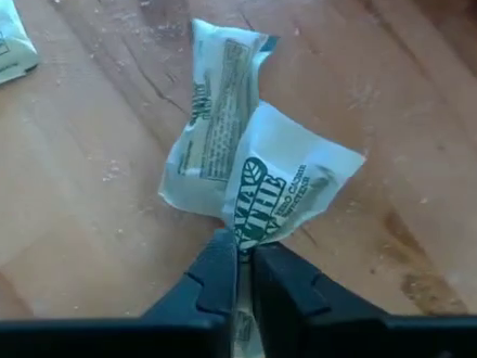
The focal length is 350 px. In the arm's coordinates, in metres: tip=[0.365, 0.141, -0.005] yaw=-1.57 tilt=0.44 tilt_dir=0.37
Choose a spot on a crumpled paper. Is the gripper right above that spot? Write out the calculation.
Crumpled paper: pixel (239, 164)
Where the gripper would land: (247, 239)
Error right in the picture ≈ -0.002 m
Error up in the picture ≈ 0.024 m
Picture right, in the arm's axes = (cos(yaw), sin(yaw)) = (cos(-1.57), sin(-1.57)) = (0.001, -1.000)
Picture up, in the arm's axes = (-sin(yaw), cos(yaw)) = (1.000, 0.001)
Move = error right × picture right + error up × picture up = -0.002 × (0.001, -1.000) + 0.024 × (1.000, 0.001) = (0.024, 0.002) m
Goal = tip + move = (0.365, 0.141) + (0.024, 0.002) = (0.389, 0.143) m
Distance to move = √(0.024² + 0.002²) = 0.024 m
Lined up (within 0.02 m)? 0.024 ≥ 0.02, so no
